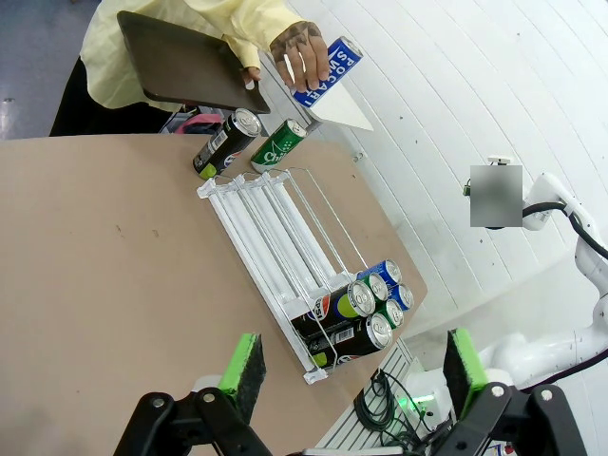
[request] I'm trying to figure out if the surface at (566, 49) or the surface at (223, 197) is closer to the camera. Which? Answer in a sentence.
[reply] Between the surface at (223, 197) and the surface at (566, 49), the nearer to the camera turns out to be the surface at (223, 197).
[request] How much further away from here is the surface at (408, 32) than the surface at (243, 202)? No need to be exact. Answer in a sentence.
[reply] With the surface at (243, 202) set to zero depth, the surface at (408, 32) sits at 1122 mm.
[request] distance from camera to the surface at (367, 190)? No need to be exact. Answer in a sentence.
[reply] The picture puts the surface at (367, 190) at a depth of 1112 mm.
[request] Of the surface at (342, 395) and the surface at (362, 99), which sits deeper in the scene? Answer in a sentence.
[reply] From the camera's viewpoint, the farther of the surface at (342, 395) and the surface at (362, 99) is the surface at (362, 99).
